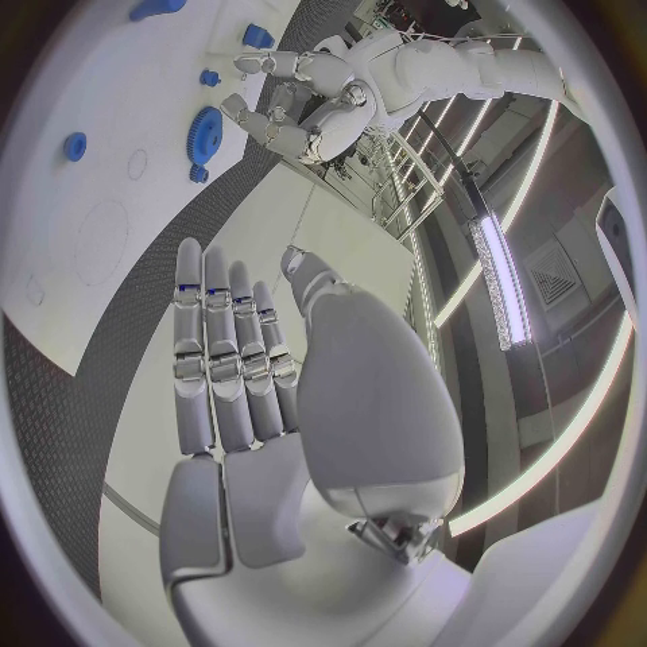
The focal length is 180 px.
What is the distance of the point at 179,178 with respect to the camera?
5.91 inches

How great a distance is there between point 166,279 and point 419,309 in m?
3.036

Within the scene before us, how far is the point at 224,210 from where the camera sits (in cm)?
33.4

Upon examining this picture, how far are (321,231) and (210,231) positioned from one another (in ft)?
3.039

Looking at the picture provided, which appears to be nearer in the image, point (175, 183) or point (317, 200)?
point (175, 183)

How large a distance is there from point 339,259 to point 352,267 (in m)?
0.114

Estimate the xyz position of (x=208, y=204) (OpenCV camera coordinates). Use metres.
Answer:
(-0.186, -0.162, 0.252)

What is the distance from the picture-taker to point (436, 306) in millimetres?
2408

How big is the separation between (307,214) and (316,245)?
0.174 metres

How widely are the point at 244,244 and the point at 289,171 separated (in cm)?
48.5

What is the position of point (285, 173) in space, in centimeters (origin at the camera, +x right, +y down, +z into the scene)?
(-20.9, -77.2, 101.2)

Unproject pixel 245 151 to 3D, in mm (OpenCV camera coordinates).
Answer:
(-139, -267, 278)

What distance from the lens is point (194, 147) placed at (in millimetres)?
135

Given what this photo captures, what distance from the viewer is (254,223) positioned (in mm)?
986

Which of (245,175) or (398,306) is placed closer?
(245,175)

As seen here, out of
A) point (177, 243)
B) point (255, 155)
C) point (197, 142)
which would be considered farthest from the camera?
point (255, 155)

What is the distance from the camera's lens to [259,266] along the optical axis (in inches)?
40.45

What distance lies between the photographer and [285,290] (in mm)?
1058

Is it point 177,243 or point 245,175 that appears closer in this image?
point 177,243

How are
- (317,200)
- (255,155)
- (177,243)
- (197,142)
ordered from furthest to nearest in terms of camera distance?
(317,200) > (255,155) > (177,243) > (197,142)

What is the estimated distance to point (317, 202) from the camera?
110.8cm

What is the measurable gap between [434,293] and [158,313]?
10.171 feet

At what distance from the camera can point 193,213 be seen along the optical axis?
0.220 m
